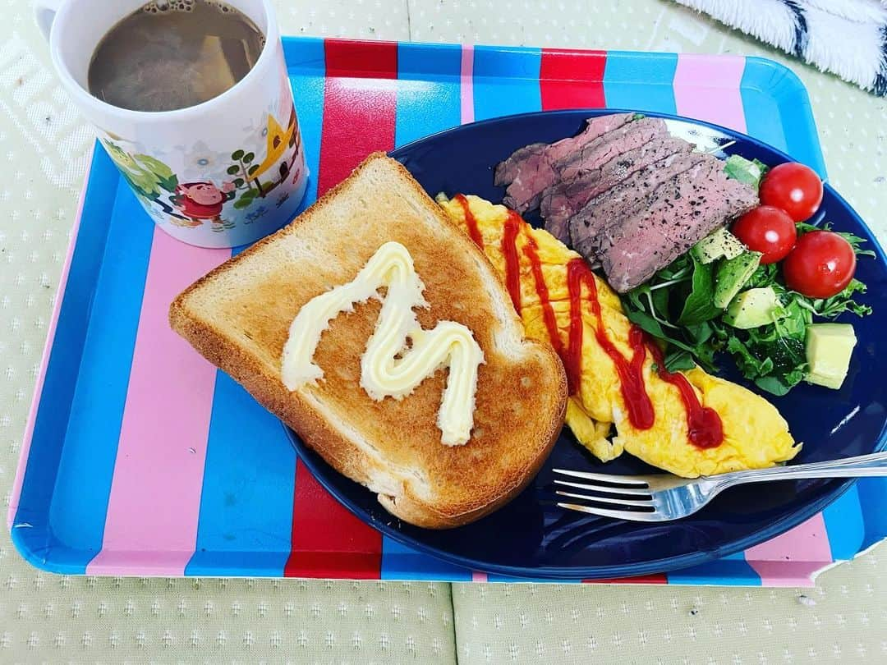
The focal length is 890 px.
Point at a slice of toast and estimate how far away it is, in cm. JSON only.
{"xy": [340, 401], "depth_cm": 29.4}
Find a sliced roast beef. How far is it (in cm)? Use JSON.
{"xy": [673, 223], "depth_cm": 32.6}
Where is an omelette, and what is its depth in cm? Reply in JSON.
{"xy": [622, 360], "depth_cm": 31.8}
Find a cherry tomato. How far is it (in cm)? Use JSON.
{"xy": [766, 232], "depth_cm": 32.9}
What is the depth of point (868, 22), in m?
0.437
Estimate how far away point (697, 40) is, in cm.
44.5
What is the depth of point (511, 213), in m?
0.339
